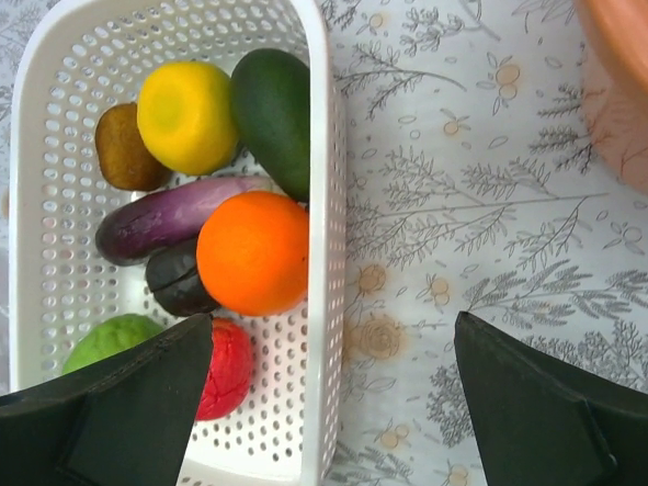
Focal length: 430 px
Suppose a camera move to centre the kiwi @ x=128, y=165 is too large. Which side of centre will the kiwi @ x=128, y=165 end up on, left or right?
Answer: right
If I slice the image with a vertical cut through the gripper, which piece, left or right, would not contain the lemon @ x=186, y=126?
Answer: right
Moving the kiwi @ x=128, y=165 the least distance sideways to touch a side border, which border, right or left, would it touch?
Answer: left
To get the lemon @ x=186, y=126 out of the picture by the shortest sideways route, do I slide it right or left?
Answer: left
